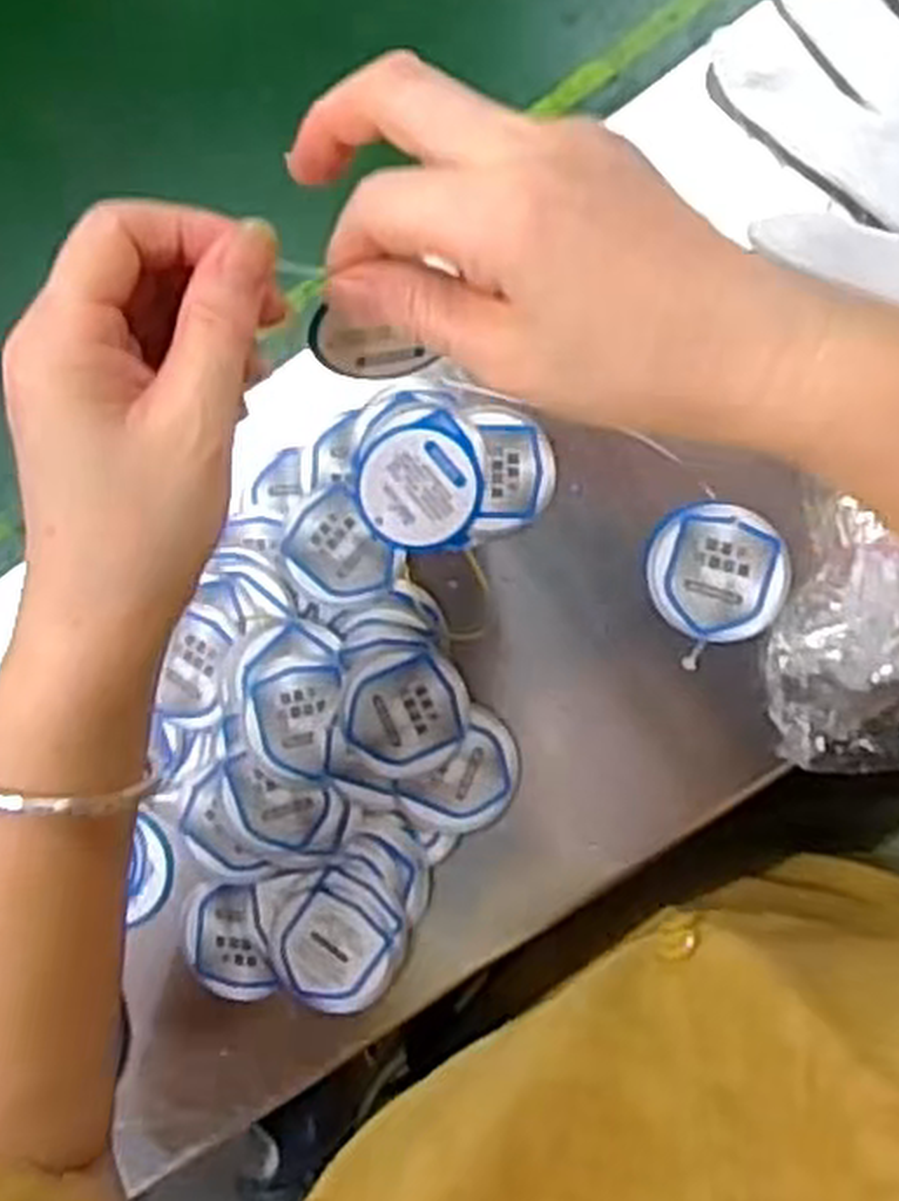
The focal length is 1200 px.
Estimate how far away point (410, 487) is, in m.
0.457
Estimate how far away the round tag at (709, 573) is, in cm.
43.7
